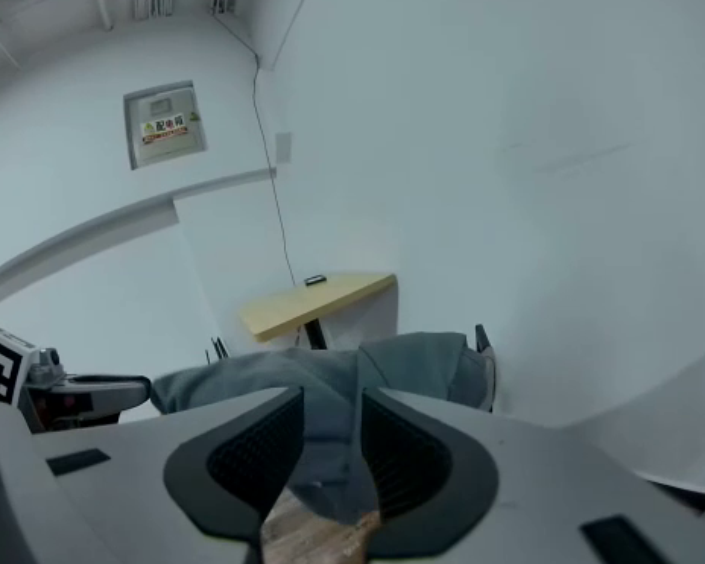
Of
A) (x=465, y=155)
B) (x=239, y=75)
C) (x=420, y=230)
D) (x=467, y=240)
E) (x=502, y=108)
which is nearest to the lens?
(x=502, y=108)

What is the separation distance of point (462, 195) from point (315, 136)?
83.1 cm

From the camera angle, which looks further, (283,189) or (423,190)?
(283,189)

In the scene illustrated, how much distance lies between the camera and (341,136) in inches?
35.74

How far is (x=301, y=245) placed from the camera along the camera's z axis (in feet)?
4.820

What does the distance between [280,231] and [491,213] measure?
1.189 m

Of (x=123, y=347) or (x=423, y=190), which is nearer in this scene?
(x=423, y=190)

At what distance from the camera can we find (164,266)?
1.110 meters

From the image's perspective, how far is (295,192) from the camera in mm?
1384

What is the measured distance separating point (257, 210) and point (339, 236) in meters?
0.572

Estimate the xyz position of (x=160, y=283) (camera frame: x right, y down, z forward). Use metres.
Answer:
(-1.123, 0.019, 1.099)

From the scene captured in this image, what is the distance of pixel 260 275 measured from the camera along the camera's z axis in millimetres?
1348

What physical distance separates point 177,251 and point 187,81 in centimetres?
113.9

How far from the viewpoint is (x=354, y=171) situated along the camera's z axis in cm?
93.3

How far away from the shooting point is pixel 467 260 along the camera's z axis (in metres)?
0.686

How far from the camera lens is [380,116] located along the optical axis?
2.339 ft

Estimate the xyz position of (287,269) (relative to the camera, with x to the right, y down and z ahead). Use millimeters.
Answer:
(-413, -76, 1434)

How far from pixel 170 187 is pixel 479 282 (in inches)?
60.39

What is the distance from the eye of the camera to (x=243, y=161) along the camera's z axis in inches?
47.82

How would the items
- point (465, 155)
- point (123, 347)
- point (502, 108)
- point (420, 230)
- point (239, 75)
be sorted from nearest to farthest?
point (502, 108)
point (465, 155)
point (420, 230)
point (123, 347)
point (239, 75)

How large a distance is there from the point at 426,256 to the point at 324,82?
0.896 m

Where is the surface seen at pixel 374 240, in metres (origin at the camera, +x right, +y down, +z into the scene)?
(0.098, -0.180, 1.005)
